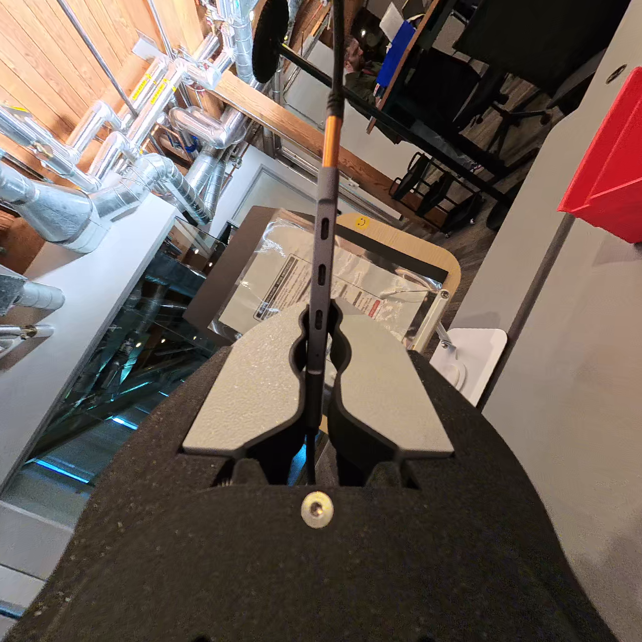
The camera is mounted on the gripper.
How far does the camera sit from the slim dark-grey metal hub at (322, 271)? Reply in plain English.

Along the camera's viewing axis, the slim dark-grey metal hub at (322, 271) is 11.0 cm out.

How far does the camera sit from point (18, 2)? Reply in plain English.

Along the camera's viewing axis, point (18, 2) is 170.5 cm out.

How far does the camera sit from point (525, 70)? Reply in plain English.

Along the camera's viewing axis, point (525, 70) is 97.9 cm out.

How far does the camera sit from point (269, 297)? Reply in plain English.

Along the camera's viewing axis, point (269, 297) is 45.3 cm out.

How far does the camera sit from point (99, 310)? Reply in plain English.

Along the camera's viewing axis, point (99, 310) is 242.0 cm out.

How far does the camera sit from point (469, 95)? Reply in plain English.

Along the camera's viewing axis, point (469, 95) is 243.1 cm out.

